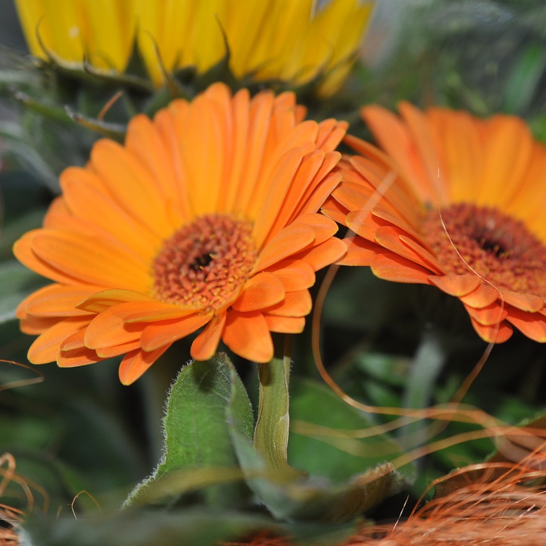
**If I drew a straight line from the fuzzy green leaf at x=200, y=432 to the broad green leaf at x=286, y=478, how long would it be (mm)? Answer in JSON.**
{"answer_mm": 21}

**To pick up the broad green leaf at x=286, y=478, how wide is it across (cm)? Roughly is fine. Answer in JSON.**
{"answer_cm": 2}

